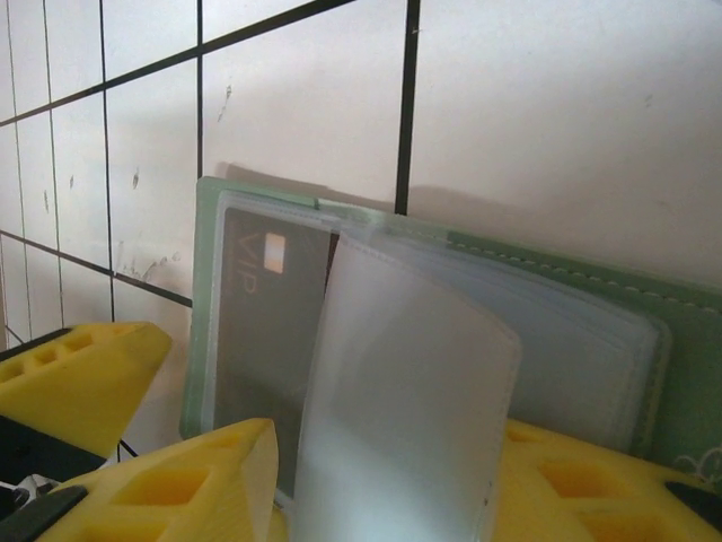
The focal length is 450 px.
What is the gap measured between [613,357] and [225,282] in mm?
118

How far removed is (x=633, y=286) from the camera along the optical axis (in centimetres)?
7.7

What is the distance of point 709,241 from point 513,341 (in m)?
0.035

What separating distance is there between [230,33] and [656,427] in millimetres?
165

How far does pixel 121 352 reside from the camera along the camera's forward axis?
0.569 ft

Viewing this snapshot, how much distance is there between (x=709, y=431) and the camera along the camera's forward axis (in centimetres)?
7.0

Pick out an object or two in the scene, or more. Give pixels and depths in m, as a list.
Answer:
- holder (677, 340): 0.073 m

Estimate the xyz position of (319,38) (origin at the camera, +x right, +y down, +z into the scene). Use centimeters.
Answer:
(-1.2, -6.7, 12.5)

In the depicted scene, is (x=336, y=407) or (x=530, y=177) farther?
(x=336, y=407)

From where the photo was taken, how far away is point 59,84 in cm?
28.0

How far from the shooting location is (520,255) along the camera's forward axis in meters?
0.090

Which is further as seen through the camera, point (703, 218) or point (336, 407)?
point (336, 407)

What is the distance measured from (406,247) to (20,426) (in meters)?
0.160

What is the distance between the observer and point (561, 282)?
85 mm

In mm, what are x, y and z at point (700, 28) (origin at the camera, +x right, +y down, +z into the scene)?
(54, -39, 70)

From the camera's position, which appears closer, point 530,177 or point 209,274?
point 530,177

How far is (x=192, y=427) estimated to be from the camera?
17.6 centimetres

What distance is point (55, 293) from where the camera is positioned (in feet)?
1.077
